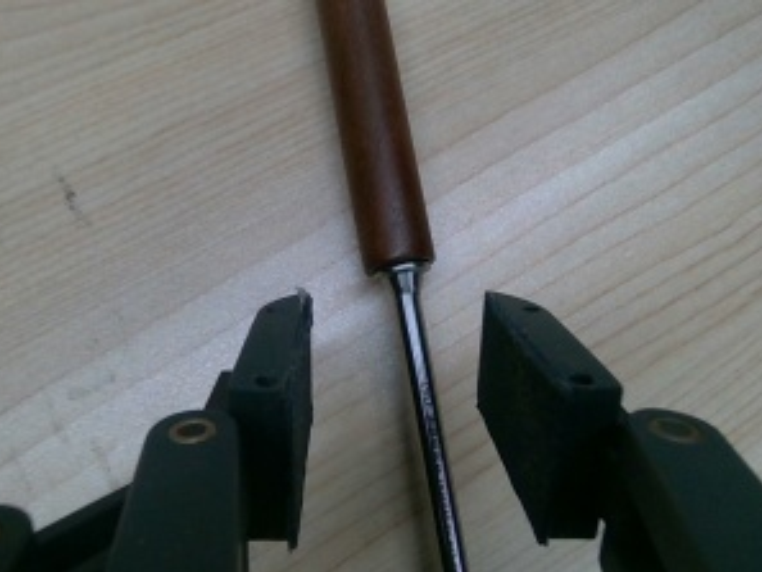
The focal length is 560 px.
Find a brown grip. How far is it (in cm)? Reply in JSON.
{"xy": [363, 67], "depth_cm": 13.5}
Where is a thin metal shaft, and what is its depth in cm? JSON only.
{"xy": [404, 275], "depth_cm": 12.9}
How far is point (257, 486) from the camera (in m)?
0.08
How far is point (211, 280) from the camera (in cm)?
14.3
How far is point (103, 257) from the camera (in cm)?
14.4
